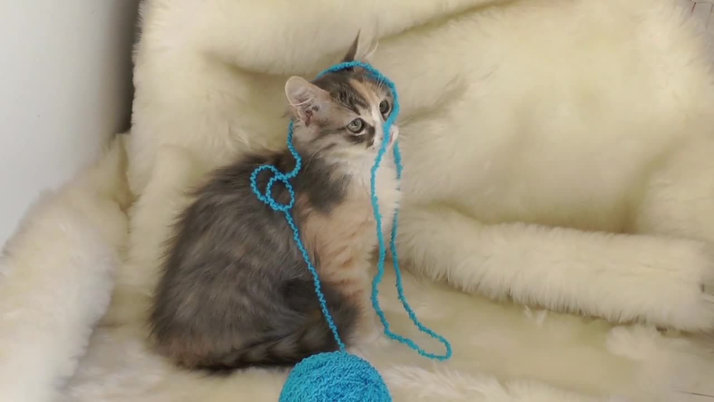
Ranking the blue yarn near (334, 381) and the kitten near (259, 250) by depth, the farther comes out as the kitten.
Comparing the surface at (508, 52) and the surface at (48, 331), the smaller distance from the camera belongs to the surface at (48, 331).
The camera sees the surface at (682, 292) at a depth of six hundred forty millimetres.
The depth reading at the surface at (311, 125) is six hundred twenty-two millimetres.
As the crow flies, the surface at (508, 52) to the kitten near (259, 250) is two hundred sixty-six millimetres.
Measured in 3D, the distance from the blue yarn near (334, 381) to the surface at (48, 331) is two hundred fourteen millimetres.
